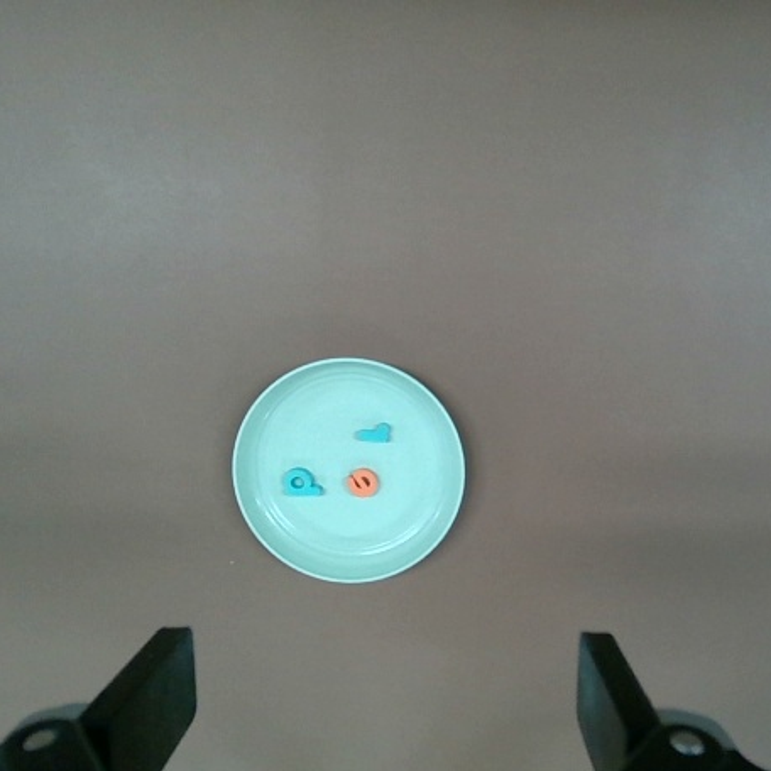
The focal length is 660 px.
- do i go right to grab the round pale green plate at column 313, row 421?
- No.
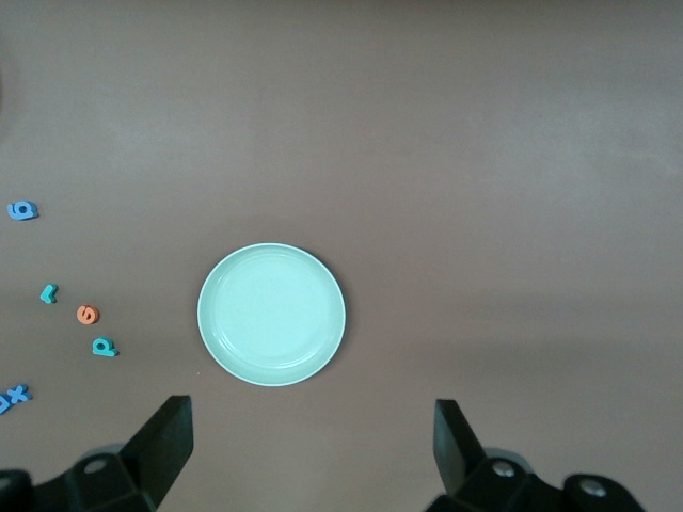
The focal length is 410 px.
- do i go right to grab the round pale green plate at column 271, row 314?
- No.
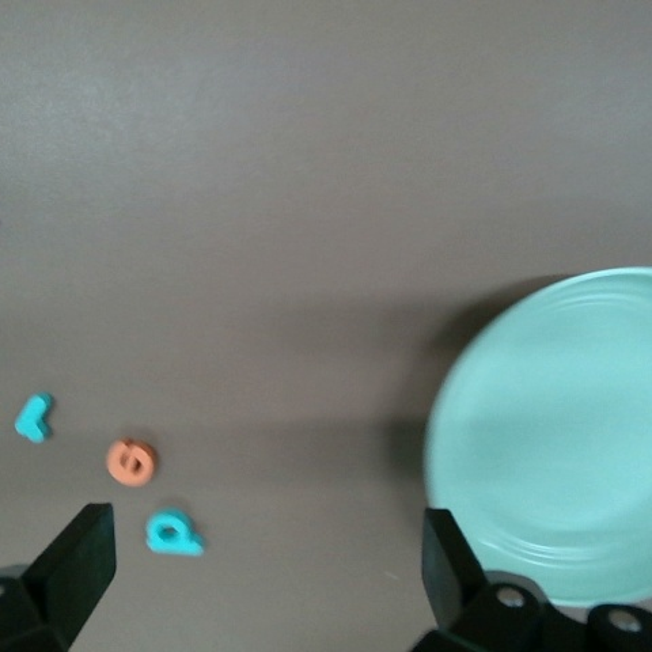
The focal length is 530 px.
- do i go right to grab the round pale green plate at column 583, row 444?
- Yes.
